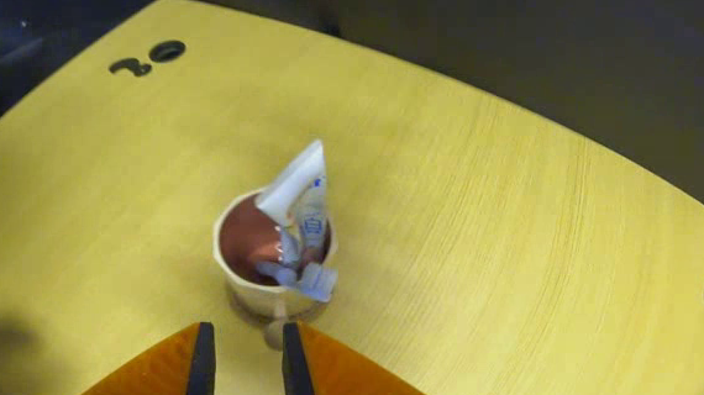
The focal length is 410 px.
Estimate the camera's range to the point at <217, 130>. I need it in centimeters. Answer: It's roughly 41.5 cm from the lens.
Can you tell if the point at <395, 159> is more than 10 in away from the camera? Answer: Yep.
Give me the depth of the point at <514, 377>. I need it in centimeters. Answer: Around 29.5 cm.
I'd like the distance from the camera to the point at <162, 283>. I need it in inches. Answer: Approximately 12.5 in.
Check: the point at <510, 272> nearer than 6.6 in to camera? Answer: Nope.
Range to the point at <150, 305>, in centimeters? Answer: Close to 30.4 cm.
